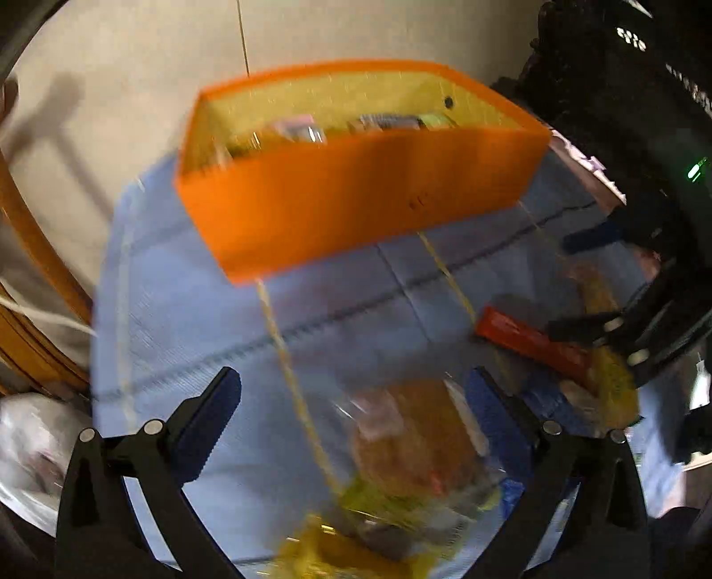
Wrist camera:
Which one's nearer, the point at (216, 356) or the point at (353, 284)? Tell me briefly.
The point at (216, 356) is nearer.
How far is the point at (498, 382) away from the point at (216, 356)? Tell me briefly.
Close to 23.3 centimetres.
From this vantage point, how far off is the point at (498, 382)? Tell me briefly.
Looks like 19.6 centimetres.
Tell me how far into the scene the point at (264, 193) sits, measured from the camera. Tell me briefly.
Maybe 16.1 centimetres.
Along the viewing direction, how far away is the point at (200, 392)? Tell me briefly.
Around 18.5 centimetres.
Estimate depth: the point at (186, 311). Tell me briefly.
It's about 21.6 centimetres away.
